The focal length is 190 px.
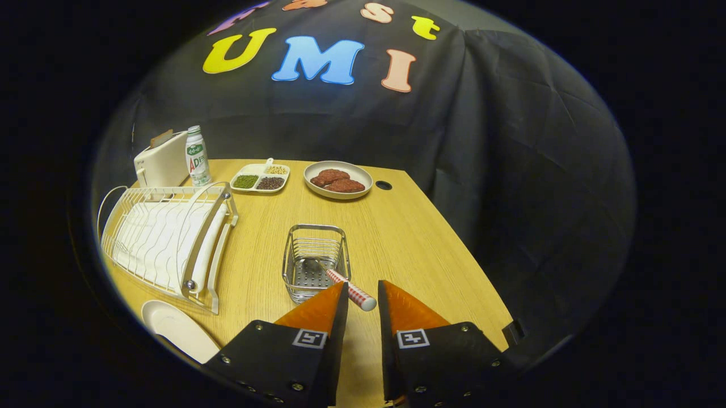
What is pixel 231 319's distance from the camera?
0.509 feet

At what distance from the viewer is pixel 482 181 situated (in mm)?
735

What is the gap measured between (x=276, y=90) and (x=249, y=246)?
0.695 meters

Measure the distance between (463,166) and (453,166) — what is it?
57 millimetres

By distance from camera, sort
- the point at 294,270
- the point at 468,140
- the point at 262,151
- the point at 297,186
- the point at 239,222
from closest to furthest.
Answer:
the point at 294,270, the point at 239,222, the point at 297,186, the point at 262,151, the point at 468,140

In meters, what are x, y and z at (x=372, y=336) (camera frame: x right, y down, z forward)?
(0.006, 0.191, 0.194)

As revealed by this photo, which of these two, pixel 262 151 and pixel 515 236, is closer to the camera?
pixel 515 236

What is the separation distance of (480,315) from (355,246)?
0.282 meters

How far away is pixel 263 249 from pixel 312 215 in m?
0.137

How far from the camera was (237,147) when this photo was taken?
60.3 centimetres

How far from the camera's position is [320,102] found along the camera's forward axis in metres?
0.625

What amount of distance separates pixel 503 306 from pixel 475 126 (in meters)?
0.870

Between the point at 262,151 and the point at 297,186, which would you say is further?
the point at 262,151

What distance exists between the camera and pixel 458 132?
78.2 centimetres

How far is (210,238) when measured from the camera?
23.0 cm

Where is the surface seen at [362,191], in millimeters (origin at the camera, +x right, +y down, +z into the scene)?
(-13, -55, 449)

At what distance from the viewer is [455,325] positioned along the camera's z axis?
0.221ft

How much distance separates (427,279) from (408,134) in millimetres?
790

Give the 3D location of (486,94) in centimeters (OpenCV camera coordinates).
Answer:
(59.3, -66.8, 58.6)

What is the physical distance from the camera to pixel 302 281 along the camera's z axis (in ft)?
0.755

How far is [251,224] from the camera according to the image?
317 millimetres

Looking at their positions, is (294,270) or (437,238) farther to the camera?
(437,238)

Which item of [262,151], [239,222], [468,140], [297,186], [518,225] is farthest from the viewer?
[468,140]
